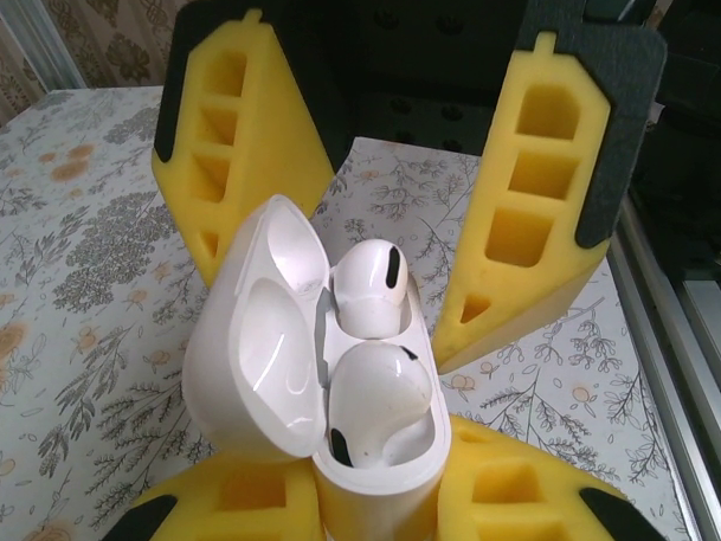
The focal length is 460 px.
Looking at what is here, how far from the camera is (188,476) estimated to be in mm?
69

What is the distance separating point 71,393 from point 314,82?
0.934 feet

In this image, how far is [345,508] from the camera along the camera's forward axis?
0.211 feet

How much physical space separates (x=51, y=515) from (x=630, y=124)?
314 mm

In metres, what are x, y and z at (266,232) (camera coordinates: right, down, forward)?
(-0.017, -0.007, 0.085)

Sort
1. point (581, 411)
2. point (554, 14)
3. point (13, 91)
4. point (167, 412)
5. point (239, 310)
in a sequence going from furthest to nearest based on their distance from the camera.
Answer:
point (13, 91) → point (167, 412) → point (581, 411) → point (554, 14) → point (239, 310)

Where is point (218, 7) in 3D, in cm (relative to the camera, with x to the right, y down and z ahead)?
(-3.2, -5.9, 10.4)

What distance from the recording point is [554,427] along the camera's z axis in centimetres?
25.2

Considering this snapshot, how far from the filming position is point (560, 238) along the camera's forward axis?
0.268 feet

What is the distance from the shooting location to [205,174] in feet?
0.352

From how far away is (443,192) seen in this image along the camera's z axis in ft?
1.352

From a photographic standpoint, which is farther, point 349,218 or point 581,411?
point 349,218

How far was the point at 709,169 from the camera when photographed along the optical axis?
330 millimetres

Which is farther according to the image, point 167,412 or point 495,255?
point 167,412

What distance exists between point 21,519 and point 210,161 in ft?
0.856

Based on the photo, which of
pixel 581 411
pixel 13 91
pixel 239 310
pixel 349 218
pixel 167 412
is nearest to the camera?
pixel 239 310

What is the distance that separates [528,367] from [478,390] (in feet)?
0.115

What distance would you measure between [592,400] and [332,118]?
0.729ft

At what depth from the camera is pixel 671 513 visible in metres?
0.216

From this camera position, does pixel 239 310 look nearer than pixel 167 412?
Yes

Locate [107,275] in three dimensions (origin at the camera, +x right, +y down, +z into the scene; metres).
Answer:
(-0.209, 0.004, 0.382)

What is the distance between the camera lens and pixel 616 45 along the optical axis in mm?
80

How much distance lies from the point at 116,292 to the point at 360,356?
0.355 meters
